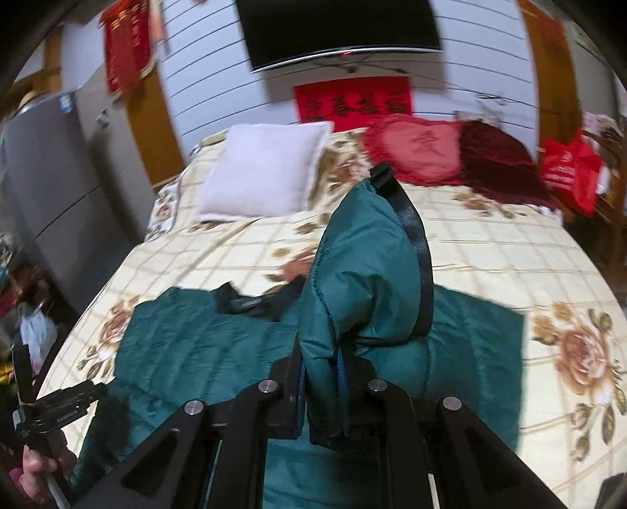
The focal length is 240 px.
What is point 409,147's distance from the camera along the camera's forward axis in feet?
2.530

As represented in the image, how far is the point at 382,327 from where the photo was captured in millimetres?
119

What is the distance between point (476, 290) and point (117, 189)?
200.1 centimetres

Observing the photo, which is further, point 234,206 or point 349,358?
point 234,206

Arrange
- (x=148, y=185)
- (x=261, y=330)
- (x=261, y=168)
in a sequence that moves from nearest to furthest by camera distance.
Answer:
(x=261, y=330) < (x=261, y=168) < (x=148, y=185)

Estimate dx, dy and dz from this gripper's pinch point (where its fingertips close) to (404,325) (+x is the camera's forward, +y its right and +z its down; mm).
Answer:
(-9, 46, -11)

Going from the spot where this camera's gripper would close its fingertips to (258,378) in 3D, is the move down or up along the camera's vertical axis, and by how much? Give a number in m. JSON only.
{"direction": "down", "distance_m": 0.079}

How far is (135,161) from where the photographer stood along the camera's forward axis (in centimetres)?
107.1

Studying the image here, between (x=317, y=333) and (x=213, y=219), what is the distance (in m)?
0.768

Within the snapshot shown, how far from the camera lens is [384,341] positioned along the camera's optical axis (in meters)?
0.120

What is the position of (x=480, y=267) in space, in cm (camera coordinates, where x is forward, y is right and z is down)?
(37.4, 30.8, -1.9)

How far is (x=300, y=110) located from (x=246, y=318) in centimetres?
94.4

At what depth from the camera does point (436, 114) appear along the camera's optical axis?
29.61 inches

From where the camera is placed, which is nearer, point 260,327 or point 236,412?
point 236,412

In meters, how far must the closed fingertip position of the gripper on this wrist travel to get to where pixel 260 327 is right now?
0.190

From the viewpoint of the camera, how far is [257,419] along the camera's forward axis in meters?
0.061

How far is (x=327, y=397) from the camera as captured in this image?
0.097 meters

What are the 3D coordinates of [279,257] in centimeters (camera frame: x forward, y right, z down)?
(51.4, -7.8, -4.5)

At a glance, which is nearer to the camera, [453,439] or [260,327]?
[453,439]

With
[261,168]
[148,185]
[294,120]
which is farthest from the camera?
[148,185]

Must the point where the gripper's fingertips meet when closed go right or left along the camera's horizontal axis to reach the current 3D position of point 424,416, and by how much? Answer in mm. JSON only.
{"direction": "right", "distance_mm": 34}

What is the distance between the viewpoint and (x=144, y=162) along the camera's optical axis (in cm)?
105.5

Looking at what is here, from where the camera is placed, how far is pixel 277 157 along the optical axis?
2.243ft

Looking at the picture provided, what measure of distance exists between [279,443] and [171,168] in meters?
1.385

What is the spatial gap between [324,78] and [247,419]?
1.104 metres

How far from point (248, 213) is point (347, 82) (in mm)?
689

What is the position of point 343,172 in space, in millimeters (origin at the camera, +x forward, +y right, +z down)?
(837, 103, -394)
